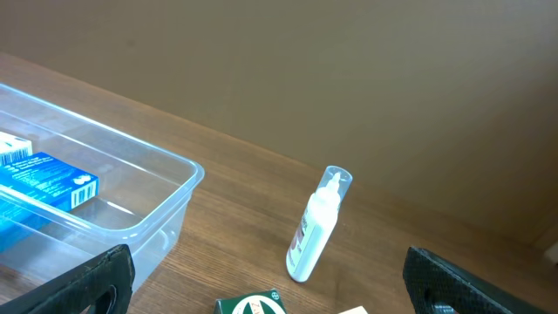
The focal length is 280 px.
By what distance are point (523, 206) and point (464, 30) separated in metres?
0.389

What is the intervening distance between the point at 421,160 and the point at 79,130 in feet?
1.934

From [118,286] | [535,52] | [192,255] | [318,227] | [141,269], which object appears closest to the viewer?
[118,286]

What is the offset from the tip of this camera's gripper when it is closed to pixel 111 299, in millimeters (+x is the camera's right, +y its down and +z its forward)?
(-48, 7, -13)

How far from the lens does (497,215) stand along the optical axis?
0.601 m

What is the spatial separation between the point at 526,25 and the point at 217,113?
576 millimetres

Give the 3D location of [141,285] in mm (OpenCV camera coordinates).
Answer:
(-129, 124, 269)

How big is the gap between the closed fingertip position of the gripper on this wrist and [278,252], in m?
0.286

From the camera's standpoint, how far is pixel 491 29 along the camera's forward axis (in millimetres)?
468

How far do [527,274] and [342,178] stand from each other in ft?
1.579

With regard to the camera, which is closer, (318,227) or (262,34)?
(318,227)

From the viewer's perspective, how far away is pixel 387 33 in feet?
1.637

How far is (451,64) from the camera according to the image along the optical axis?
1.642 feet

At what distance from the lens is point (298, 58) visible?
546mm

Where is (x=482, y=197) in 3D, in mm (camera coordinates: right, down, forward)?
(436, 88, 592)

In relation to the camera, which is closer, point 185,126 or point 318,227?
point 318,227

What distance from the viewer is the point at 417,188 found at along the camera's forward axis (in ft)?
2.009

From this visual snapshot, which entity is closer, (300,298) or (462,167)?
(300,298)

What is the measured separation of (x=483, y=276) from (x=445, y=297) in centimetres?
51.0

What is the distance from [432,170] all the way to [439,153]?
41mm

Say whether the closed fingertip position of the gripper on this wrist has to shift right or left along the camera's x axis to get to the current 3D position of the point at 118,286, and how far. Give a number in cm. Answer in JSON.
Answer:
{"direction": "left", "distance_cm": 4.8}

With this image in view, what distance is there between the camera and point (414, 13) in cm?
47.8

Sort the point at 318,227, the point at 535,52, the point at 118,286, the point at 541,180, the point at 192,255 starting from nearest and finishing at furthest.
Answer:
1. the point at 118,286
2. the point at 318,227
3. the point at 192,255
4. the point at 535,52
5. the point at 541,180

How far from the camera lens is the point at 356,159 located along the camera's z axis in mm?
611

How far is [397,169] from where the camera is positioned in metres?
0.603

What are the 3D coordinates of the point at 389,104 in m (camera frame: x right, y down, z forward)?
(0.220, -0.101, 0.549)

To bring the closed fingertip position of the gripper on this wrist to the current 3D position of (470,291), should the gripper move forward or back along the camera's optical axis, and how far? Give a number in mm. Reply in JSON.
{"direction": "back", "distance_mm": 29}
